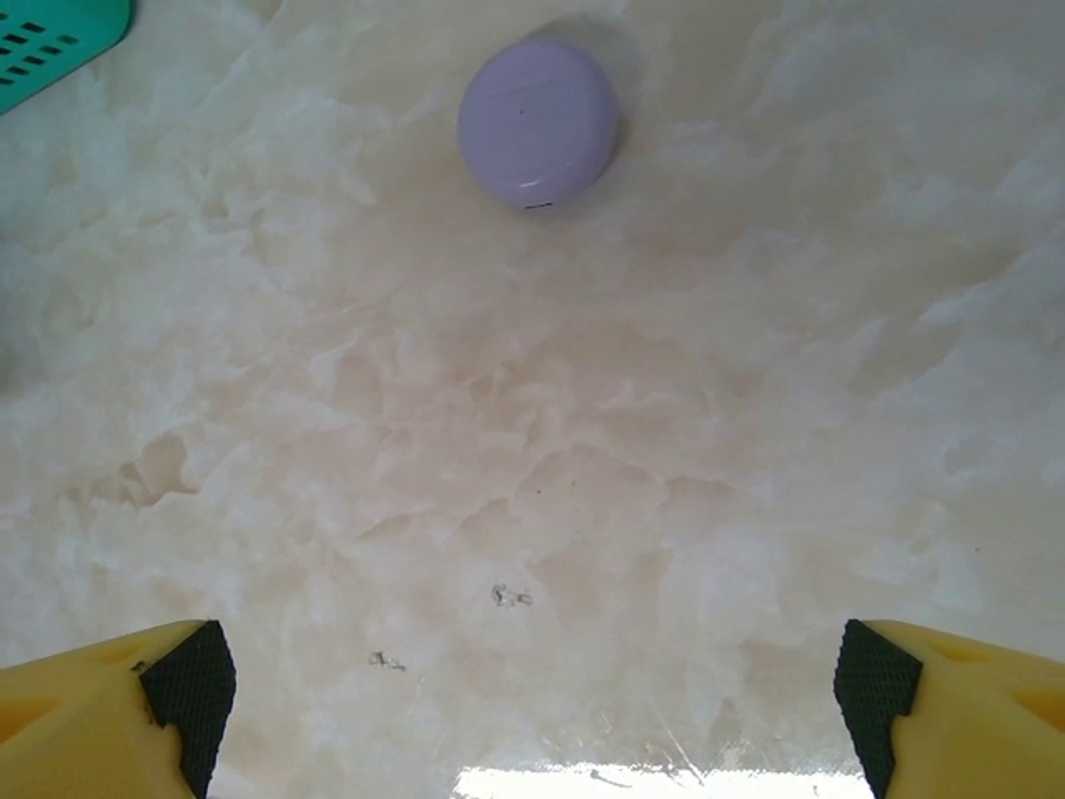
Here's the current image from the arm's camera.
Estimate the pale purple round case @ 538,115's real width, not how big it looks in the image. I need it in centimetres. 4.7 cm
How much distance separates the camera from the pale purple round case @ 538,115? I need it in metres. 0.188 m
